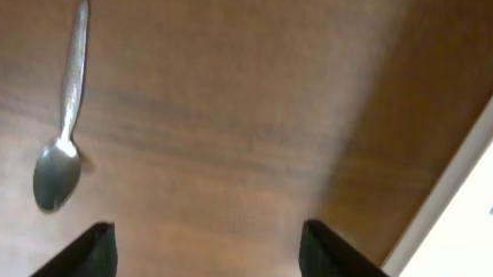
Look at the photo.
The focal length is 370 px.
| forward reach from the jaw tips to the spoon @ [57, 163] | 12 cm |
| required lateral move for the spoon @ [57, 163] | Left |
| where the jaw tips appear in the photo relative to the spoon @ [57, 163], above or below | Below |
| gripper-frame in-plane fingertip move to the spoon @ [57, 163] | Left: 9 cm / down: 6 cm |
